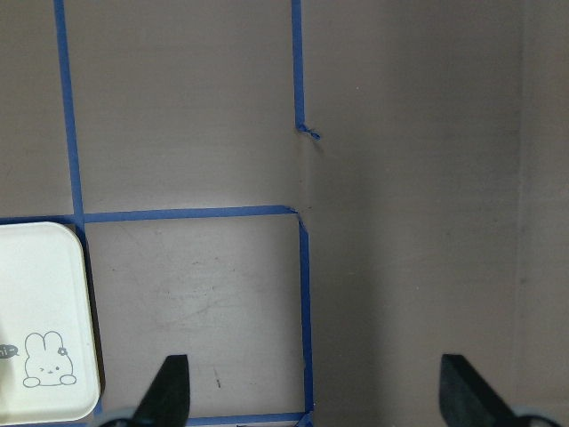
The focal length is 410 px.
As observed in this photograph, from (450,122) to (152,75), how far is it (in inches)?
12.51

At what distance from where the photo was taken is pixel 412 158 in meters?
0.445

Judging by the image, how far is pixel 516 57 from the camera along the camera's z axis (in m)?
0.436

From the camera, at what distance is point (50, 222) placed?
1.432 feet

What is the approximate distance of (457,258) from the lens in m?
0.459

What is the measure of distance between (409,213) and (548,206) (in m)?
0.156

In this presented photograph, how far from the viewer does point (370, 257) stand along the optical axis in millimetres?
456

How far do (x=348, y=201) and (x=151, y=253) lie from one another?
221 mm

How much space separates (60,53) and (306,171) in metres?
0.281

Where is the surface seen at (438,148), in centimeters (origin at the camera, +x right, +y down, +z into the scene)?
(16.4, -7.2, 44.4)

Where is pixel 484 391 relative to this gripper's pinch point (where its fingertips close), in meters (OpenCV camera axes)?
(0.045, -0.006, -0.042)

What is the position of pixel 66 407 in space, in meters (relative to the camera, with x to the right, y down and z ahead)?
(-0.249, 0.218, 0.464)

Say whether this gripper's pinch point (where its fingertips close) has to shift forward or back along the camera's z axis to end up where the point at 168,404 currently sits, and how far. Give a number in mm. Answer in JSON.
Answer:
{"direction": "back", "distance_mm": 40}

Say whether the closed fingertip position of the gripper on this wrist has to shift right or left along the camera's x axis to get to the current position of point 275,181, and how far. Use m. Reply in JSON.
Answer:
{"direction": "left", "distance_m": 0.025}

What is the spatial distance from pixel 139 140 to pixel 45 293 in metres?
0.196

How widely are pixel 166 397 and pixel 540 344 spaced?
0.492m

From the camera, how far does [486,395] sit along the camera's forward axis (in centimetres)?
11.7

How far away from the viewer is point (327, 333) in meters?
0.465

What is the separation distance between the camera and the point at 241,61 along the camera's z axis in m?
0.428

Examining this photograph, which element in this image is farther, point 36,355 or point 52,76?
point 36,355

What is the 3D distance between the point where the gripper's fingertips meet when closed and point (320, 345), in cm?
32.0

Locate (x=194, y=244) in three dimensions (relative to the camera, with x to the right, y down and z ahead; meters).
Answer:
(-0.101, 0.032, 0.449)

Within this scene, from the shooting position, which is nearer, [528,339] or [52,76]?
[52,76]

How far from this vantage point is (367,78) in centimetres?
43.4
